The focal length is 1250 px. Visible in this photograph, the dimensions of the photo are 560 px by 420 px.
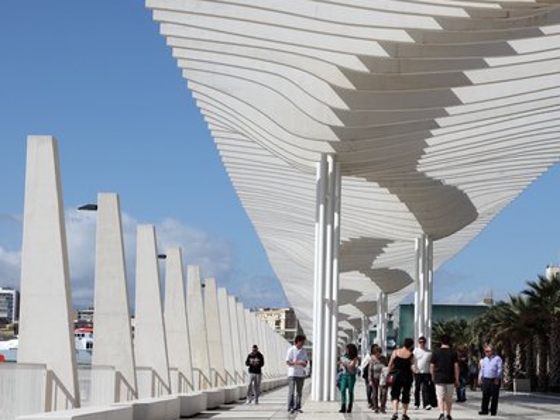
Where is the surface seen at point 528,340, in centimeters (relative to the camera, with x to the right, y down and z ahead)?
(1109, 583, 5547)

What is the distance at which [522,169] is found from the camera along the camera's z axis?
119ft

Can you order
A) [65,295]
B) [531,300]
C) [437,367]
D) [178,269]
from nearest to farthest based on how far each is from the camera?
1. [65,295]
2. [437,367]
3. [178,269]
4. [531,300]

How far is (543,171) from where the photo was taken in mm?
36008

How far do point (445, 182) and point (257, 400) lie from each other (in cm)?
1039

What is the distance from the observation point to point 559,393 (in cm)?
4626

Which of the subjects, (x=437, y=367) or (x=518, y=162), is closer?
(x=437, y=367)

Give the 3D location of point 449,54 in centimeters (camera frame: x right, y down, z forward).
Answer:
(318, -293, 2345)

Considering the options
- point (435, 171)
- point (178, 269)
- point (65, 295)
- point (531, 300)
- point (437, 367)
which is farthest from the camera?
point (531, 300)

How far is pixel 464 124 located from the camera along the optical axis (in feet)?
94.9

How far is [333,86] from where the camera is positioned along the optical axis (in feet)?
83.7

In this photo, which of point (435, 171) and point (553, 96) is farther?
point (435, 171)

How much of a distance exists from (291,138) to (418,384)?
6.81 meters

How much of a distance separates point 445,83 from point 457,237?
28.4m

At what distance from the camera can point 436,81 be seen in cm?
2542

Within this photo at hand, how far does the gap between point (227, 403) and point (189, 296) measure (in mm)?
2873

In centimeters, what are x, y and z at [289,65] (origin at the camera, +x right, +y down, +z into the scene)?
(20, -283, 2463)

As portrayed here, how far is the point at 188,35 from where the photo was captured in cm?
2333

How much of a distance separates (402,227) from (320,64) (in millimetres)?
21110

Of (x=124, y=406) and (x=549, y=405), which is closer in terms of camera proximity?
(x=124, y=406)

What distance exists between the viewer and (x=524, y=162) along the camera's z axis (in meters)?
35.3

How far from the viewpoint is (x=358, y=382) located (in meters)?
76.5

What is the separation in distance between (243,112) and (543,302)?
976 inches
